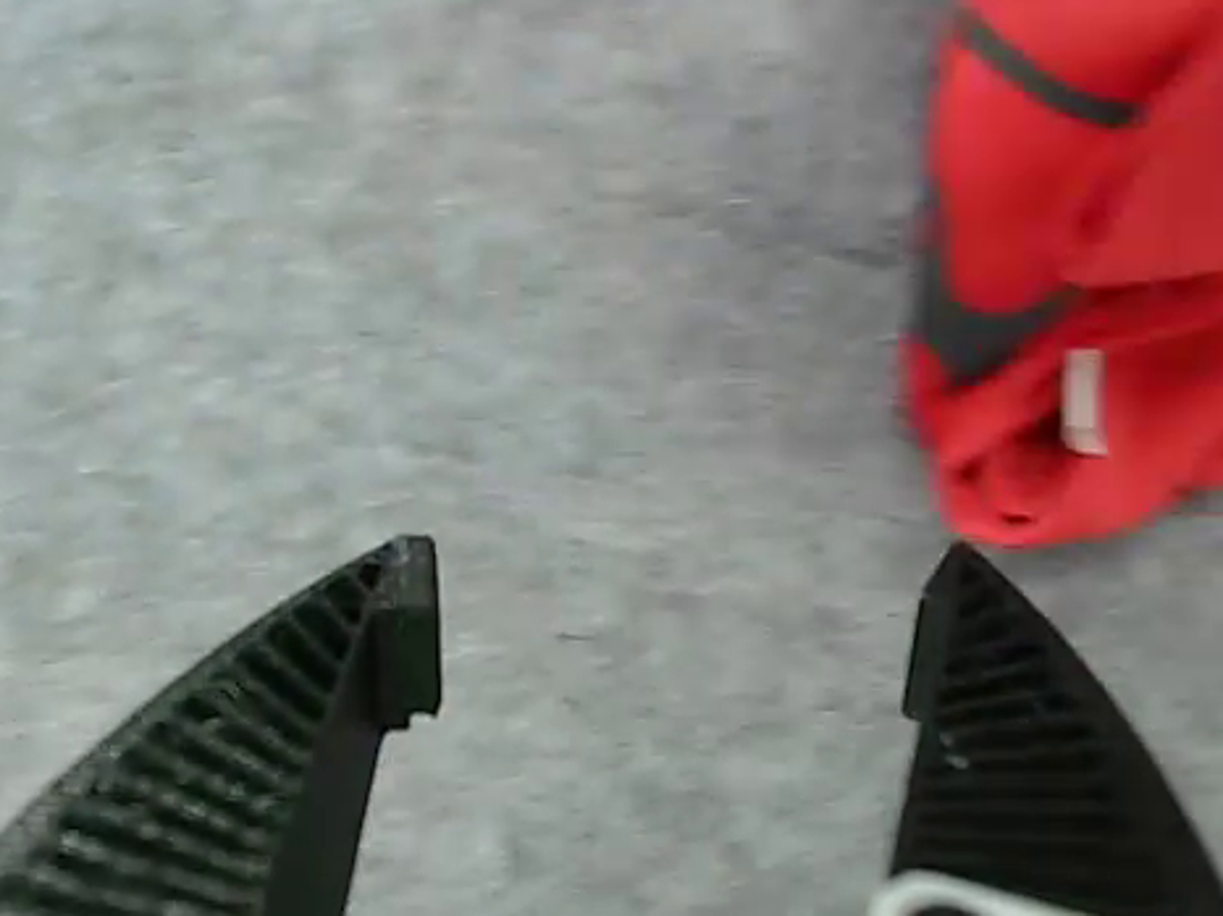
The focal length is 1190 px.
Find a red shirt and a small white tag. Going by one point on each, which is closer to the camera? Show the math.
Red shirt: at (1216, 248), depth ≈ 18.2 cm
Small white tag: at (1082, 371), depth ≈ 20.5 cm
Depths: 18.2 < 20.5
Closer: red shirt
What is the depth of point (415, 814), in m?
0.226
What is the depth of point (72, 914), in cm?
7.9
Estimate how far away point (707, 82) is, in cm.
22.1
